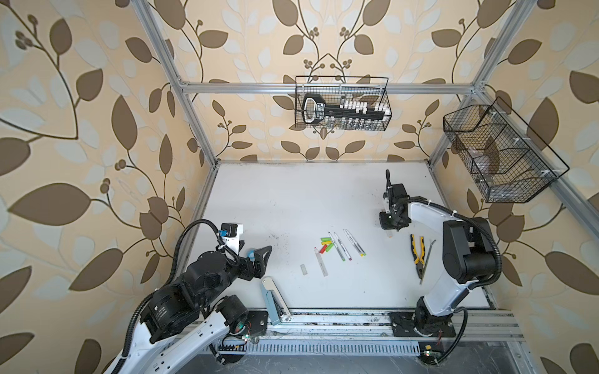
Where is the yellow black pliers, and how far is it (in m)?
(420, 261), 0.867 m
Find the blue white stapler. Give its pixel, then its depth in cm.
(279, 312), 75.5 cm
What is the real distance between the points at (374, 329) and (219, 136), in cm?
106.5
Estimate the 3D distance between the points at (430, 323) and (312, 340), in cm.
35.6
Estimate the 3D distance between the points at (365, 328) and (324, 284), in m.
0.19
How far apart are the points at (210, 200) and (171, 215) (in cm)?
20.2
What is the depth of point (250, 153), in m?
1.24
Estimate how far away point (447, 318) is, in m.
0.65
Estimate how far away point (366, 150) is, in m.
1.21
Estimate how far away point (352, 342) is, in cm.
71.8
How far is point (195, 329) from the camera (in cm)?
60.3
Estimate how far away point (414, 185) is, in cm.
112.7
